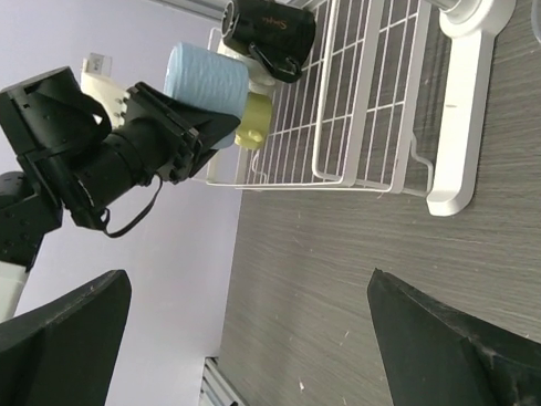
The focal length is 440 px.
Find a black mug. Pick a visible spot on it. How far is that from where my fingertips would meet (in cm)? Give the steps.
Where the fingertips would meet: at (247, 280), depth ≈ 14.9 cm
Black mug: at (271, 32), depth ≈ 56.4 cm
Forward = object depth − fingertip depth = 56.4 − 14.9 = 41.5 cm
Right of the fingertips ≈ 2.5 cm
Down from the fingertips ≈ -27.3 cm
Straight-line distance = √(forward² + right² + down²) = √(41.5² + 2.5² + (-27.3)²) = 49.7 cm
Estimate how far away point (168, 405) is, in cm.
94.0
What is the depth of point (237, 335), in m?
0.821
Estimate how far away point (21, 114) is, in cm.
35.0
